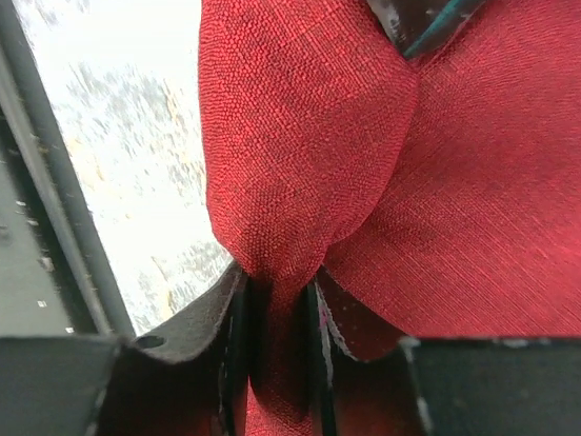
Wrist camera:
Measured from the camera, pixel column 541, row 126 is 13.4cm away.
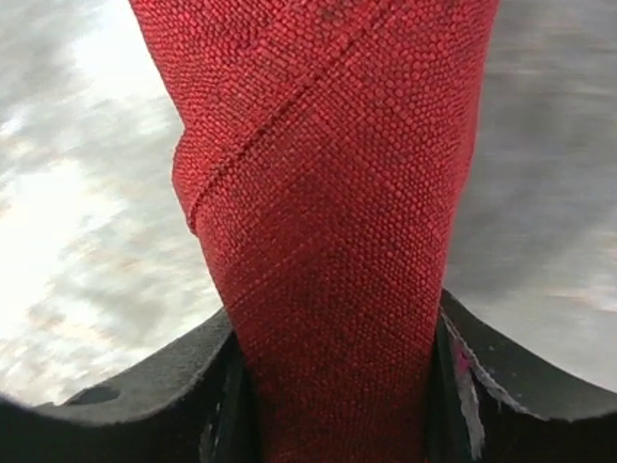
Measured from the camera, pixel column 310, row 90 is 8.4cm away.
